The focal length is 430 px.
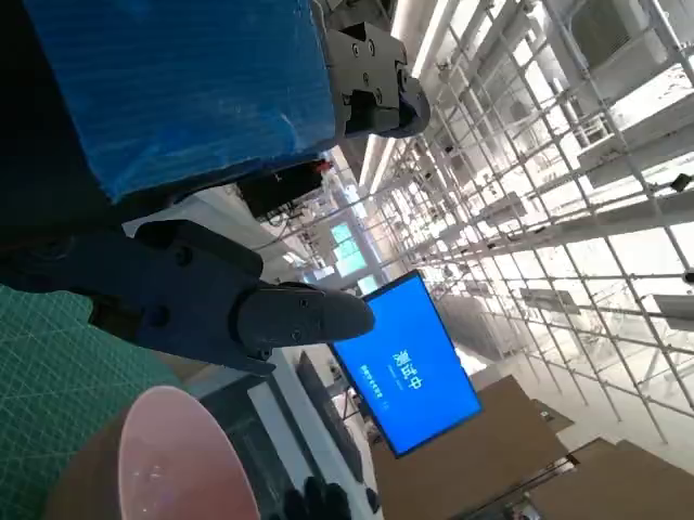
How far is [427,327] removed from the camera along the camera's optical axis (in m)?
1.264

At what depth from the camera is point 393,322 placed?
1.261 m

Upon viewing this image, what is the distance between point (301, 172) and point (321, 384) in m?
0.944

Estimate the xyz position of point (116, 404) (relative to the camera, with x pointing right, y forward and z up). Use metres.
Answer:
(-0.238, 0.438, -0.148)

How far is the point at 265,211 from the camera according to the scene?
1890mm

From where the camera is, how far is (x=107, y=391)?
435 mm

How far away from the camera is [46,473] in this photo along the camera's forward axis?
1.030 ft

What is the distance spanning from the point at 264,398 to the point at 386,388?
37.8 cm

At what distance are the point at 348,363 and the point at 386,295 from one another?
23.9 cm

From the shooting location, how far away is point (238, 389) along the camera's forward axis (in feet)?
4.417

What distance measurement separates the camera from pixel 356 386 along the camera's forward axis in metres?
1.293

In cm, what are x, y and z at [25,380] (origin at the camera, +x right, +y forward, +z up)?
(-25.6, 33.7, -9.5)

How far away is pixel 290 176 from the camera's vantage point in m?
1.865

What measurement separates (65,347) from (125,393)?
90 mm

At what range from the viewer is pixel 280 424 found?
113.0 centimetres

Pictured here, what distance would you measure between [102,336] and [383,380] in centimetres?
94.4

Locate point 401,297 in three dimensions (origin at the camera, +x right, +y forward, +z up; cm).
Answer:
(16.4, 124.7, -10.1)
